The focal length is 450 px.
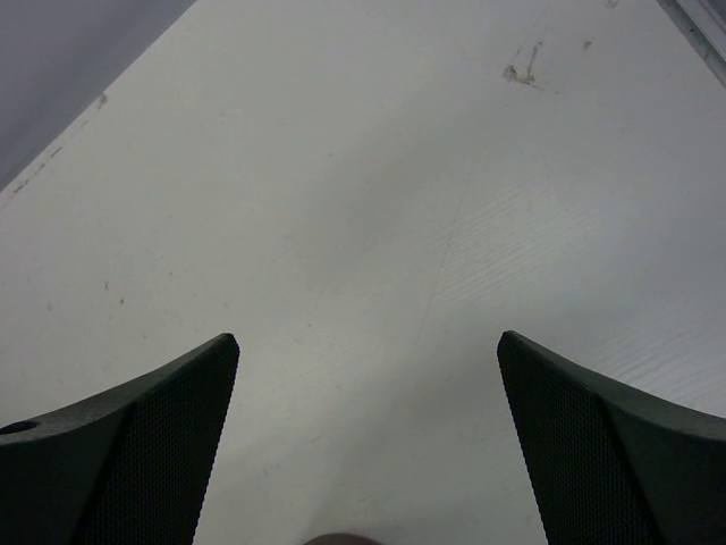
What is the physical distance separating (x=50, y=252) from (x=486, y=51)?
0.499m

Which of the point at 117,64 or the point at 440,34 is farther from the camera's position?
the point at 117,64

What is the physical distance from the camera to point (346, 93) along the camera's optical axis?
381 millimetres

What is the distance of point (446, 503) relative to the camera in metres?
0.352

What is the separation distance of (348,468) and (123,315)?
0.927 ft

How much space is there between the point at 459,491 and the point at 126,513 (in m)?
0.315

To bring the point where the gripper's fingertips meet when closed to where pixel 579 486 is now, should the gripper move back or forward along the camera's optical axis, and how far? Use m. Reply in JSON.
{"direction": "back", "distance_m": 0.058}

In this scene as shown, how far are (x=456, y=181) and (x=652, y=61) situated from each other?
155mm

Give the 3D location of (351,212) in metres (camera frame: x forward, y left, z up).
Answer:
(0.379, 0.018, 0.057)

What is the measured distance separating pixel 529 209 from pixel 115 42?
1.494 feet

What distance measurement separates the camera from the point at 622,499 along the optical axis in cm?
7.5

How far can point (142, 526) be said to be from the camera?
0.088 meters

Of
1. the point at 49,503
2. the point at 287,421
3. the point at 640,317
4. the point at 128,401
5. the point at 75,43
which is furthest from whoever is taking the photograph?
the point at 75,43

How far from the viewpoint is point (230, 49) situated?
41.9 centimetres

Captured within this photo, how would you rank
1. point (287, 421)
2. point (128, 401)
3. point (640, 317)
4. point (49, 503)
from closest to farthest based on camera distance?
point (49, 503) < point (128, 401) < point (640, 317) < point (287, 421)

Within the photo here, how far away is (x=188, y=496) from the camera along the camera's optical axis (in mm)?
110

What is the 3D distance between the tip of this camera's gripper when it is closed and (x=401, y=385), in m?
0.227

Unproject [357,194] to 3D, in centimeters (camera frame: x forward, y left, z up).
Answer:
(37.7, 1.2, 7.2)

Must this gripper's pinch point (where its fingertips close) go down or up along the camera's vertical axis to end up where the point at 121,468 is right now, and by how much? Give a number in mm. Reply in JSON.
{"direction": "down", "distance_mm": 17}

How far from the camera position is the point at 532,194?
0.332m

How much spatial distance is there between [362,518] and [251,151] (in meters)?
0.338

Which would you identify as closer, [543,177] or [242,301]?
[543,177]

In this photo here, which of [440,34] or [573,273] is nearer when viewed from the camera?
[573,273]

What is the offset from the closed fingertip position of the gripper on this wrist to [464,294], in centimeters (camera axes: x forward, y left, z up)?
(19.9, -7.3, 0.6)

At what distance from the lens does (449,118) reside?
352 mm

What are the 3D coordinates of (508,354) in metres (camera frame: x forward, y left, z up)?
(0.138, -0.042, -0.023)

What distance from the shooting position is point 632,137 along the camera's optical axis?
31.0cm
